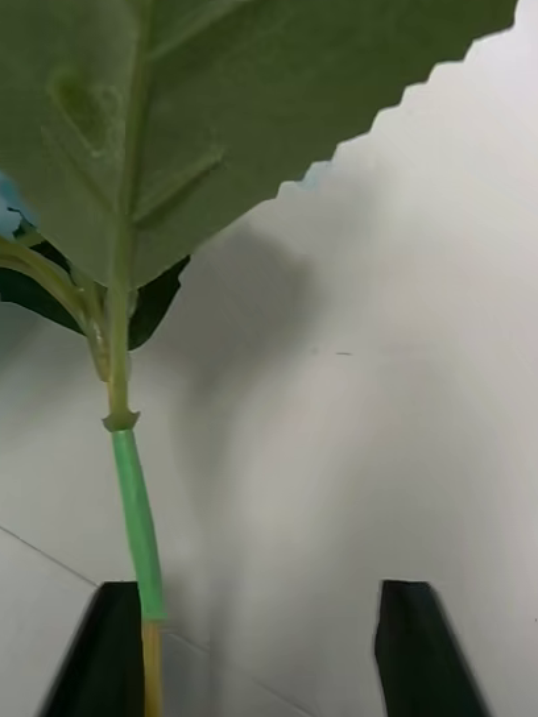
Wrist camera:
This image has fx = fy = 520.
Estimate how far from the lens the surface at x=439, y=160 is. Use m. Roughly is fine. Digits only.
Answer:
0.22
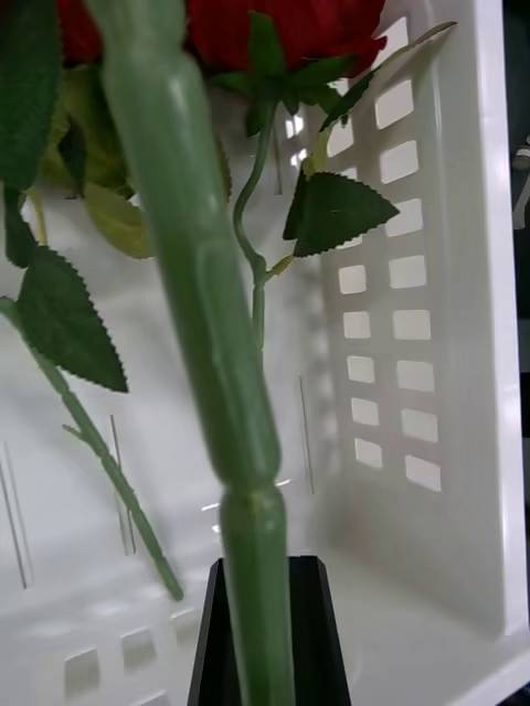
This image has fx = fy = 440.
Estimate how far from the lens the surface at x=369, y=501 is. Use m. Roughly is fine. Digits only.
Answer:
0.26
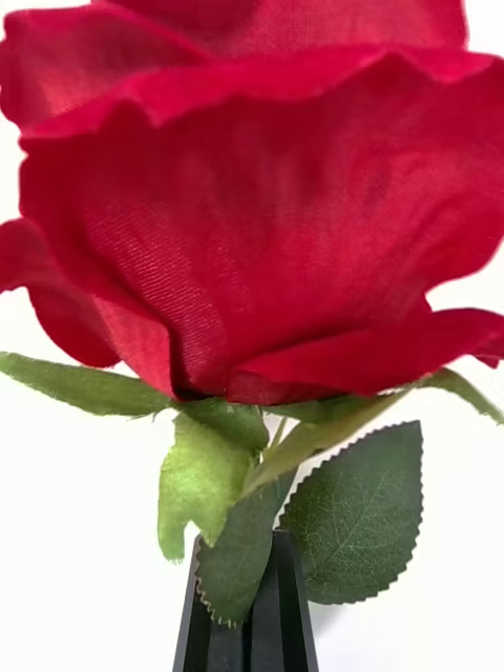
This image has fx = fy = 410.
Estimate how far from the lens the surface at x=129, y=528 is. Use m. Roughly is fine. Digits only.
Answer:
0.13
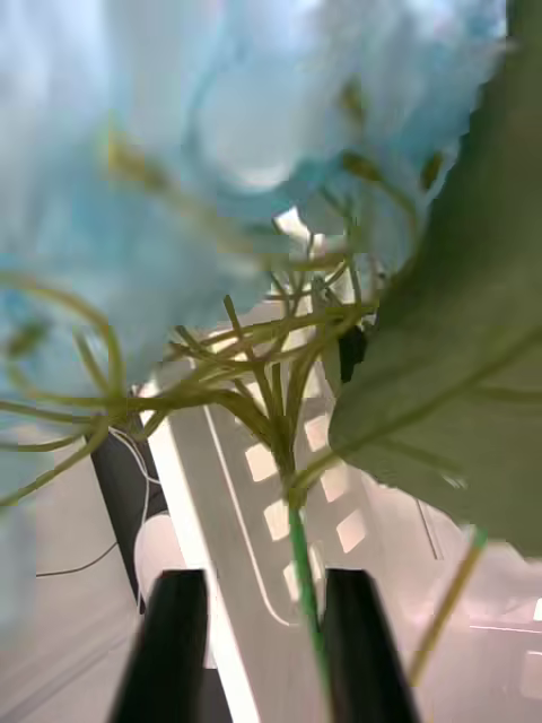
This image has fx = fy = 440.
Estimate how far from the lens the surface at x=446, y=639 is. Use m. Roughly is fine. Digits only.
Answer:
0.22
